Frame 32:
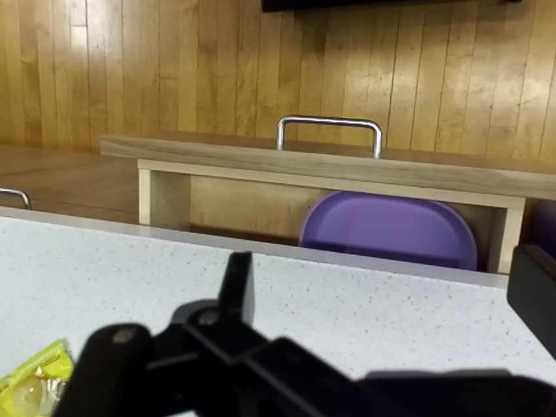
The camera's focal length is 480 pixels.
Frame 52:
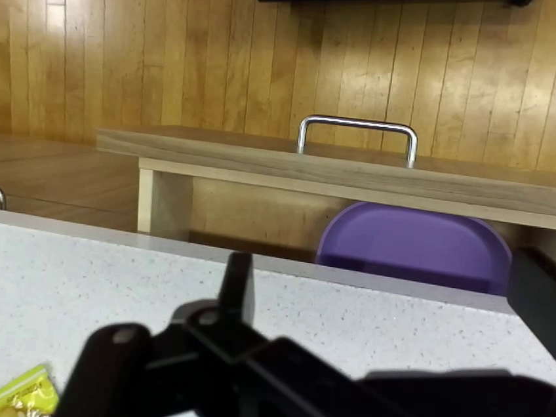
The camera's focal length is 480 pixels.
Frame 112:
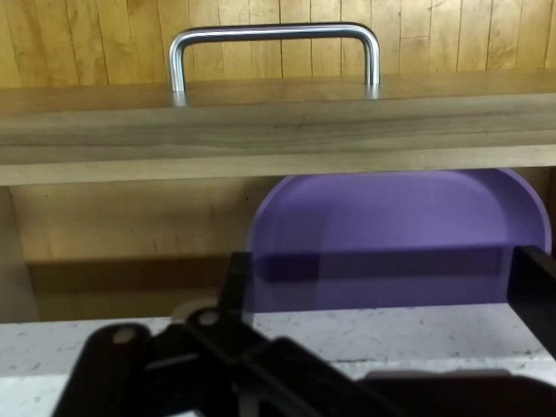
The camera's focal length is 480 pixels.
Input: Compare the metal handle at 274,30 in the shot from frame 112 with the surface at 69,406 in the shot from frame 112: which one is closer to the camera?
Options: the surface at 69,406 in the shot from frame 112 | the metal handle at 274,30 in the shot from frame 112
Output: the surface at 69,406 in the shot from frame 112
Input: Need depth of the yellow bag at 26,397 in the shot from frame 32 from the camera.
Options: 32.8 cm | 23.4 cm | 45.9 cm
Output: 45.9 cm
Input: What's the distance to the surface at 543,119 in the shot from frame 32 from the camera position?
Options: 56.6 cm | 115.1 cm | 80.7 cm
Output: 115.1 cm
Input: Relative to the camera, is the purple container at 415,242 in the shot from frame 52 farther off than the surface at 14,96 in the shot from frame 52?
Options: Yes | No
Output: No
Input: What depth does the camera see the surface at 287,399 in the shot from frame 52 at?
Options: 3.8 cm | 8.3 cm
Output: 8.3 cm
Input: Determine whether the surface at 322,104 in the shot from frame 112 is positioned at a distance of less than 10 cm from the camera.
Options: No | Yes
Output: No
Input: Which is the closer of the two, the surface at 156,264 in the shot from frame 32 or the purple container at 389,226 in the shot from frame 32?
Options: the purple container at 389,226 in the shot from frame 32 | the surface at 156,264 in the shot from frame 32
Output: the surface at 156,264 in the shot from frame 32
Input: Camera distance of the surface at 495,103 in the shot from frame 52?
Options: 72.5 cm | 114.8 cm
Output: 114.8 cm
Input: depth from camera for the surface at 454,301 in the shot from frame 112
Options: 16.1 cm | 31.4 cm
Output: 31.4 cm
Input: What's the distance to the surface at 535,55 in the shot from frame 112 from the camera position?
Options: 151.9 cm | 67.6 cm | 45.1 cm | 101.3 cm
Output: 101.3 cm
